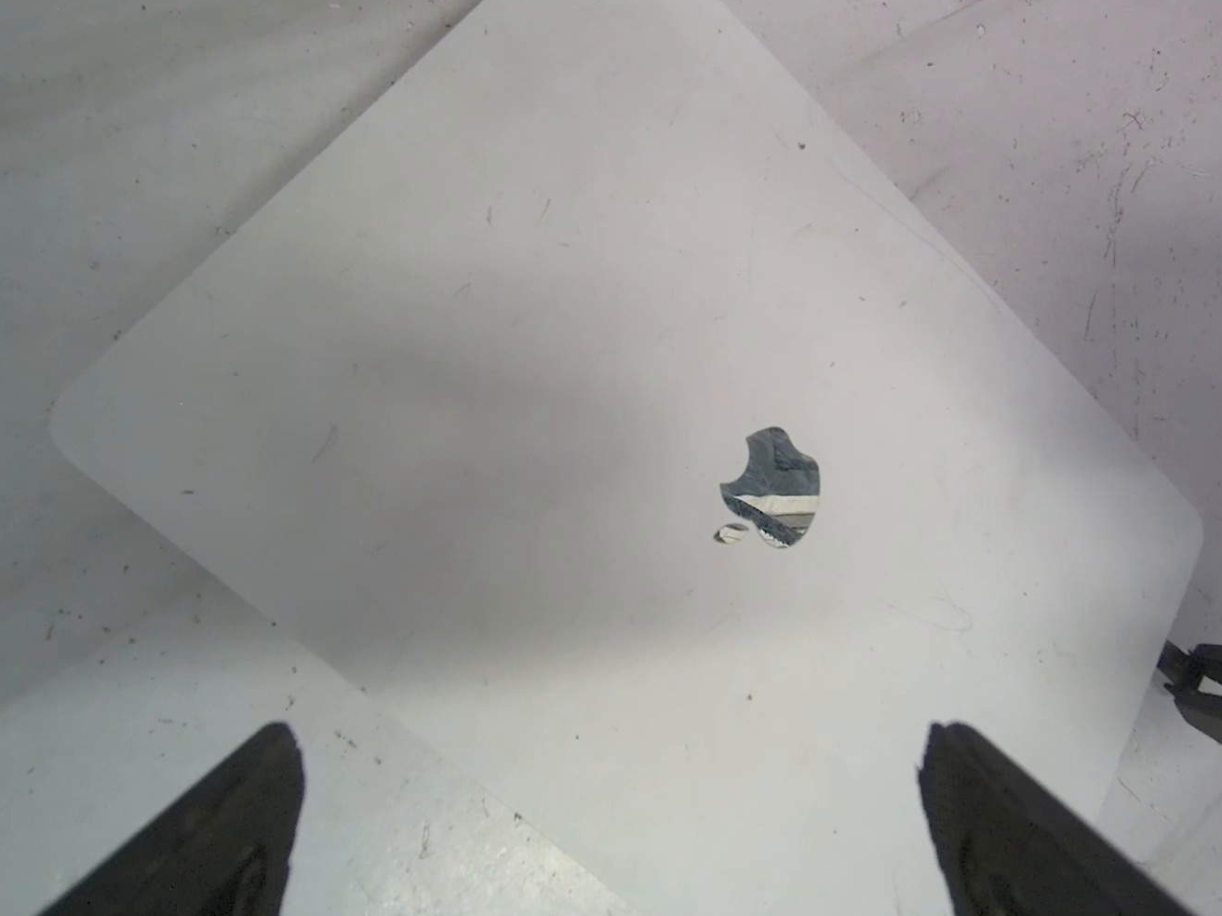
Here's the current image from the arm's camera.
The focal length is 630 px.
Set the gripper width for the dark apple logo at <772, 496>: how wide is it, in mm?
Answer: Looks like 26 mm.
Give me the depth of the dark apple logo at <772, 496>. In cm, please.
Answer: Close to 19 cm.
